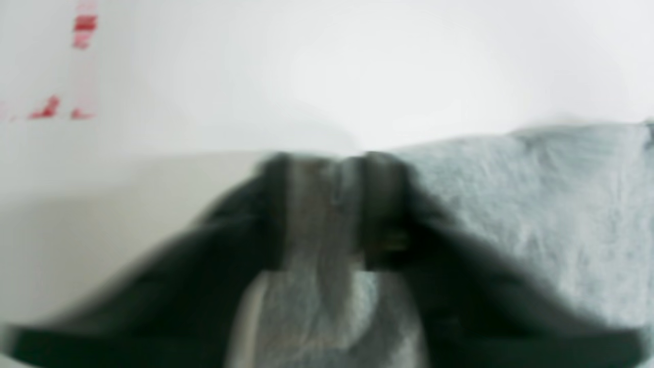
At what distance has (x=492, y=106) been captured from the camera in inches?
4.95

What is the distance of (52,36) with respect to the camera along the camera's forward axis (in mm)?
117

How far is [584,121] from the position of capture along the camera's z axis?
0.416 feet

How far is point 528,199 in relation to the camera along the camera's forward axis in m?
0.12

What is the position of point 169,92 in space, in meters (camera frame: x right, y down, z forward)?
(-0.070, -0.041, 0.119)

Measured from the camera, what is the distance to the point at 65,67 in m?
0.12

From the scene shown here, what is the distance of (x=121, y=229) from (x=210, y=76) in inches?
2.99

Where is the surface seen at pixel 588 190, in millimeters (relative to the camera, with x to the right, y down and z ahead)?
(115, 2, 123)

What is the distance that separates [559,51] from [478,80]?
4.2 cm

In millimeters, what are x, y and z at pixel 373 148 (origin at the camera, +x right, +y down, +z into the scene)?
(18, -17, 123)

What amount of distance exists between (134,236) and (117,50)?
81 mm

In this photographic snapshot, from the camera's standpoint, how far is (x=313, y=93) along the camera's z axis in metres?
0.12

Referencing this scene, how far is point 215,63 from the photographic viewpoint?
0.395ft

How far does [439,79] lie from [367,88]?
0.03 metres

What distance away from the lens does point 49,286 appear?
0.12 metres

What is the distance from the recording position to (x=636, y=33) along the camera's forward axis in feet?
0.43

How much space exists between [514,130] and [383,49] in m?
0.07

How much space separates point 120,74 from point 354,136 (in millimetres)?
104
